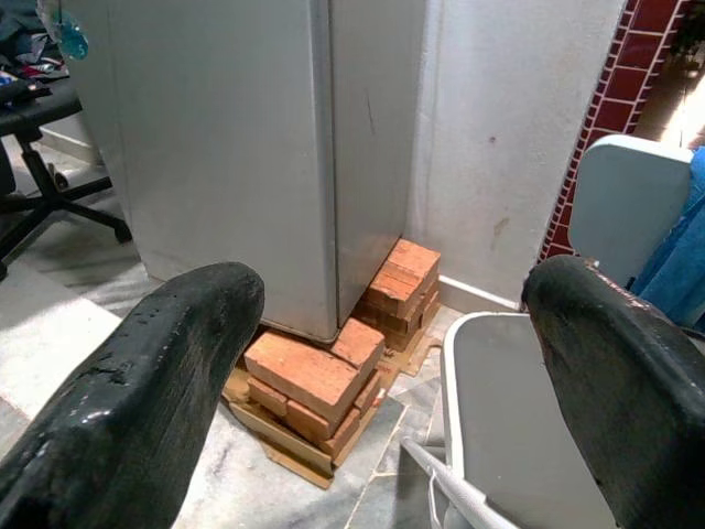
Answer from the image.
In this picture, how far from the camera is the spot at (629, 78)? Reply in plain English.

The spot at (629, 78) sits about 687 millimetres away.

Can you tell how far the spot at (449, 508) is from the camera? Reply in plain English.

385 millimetres.

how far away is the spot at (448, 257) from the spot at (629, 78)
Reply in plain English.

Approximately 544 millimetres.

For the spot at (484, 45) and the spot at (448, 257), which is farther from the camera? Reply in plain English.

It's the spot at (448, 257).

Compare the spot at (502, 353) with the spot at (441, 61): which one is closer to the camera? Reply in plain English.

It looks like the spot at (502, 353) is nearer.

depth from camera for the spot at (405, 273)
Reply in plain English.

I'd estimate 1004 millimetres.

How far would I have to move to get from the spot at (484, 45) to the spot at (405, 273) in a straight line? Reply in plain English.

Around 484 millimetres, point to point.

